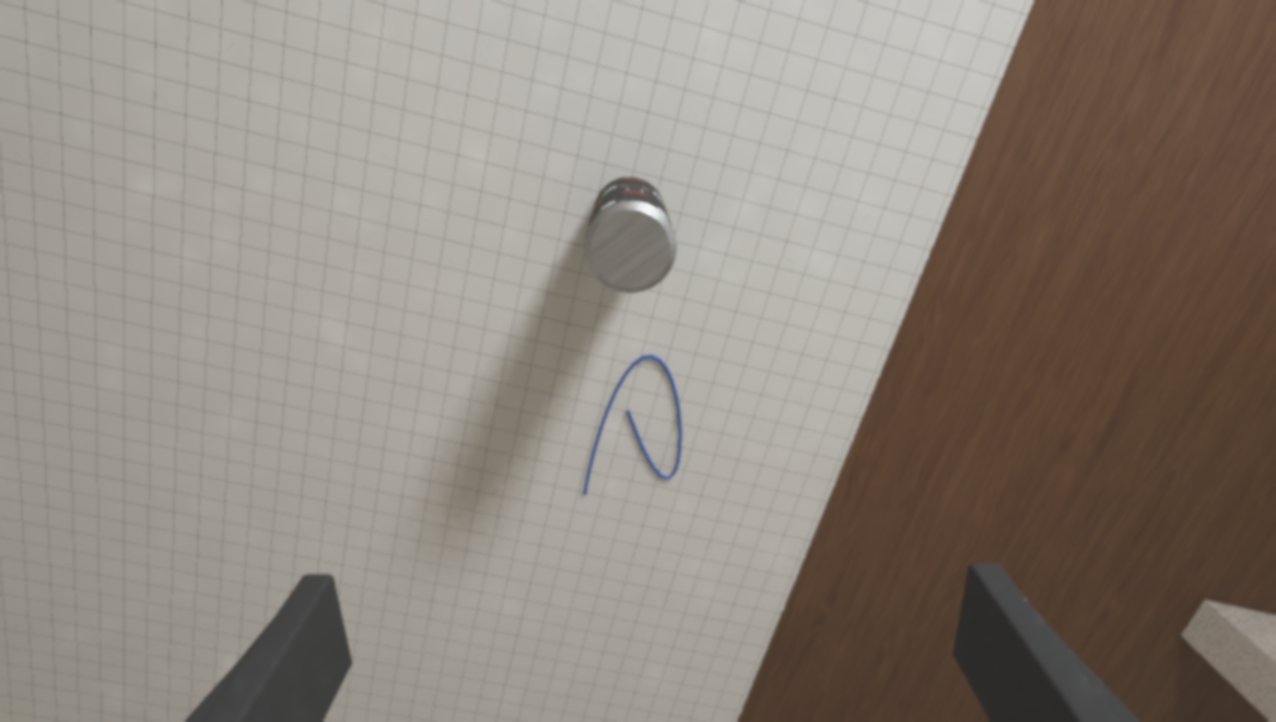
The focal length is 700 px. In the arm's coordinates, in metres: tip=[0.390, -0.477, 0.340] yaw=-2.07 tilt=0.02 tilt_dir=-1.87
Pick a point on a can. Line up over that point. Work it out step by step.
Can: at (629, 236)
Going straight down, the gripper lands at: (632, 257)
Error right in the picture ≈ -0.002 m
Error up in the picture ≈ 0.012 m
Picture right, in the arm's axes = (cos(yaw), sin(yaw)) = (cos(-2.07), sin(-2.07)) = (-0.479, -0.878)
Picture up, in the arm's axes = (-sin(yaw), cos(yaw)) = (0.878, -0.479)
Move = error right · picture right + error up · picture up = -0.002 · (-0.479, -0.878) + 0.012 · (0.878, -0.479) = (0.011, -0.004) m
Goal = tip + move = (0.390, -0.477) + (0.011, -0.004) = (0.401, -0.481) m
Distance to move = √(0.011² + (-0.004)²) = 0.012 m
Lined up before moving (within 0.02 m)? 0.012 < 0.02, so yes
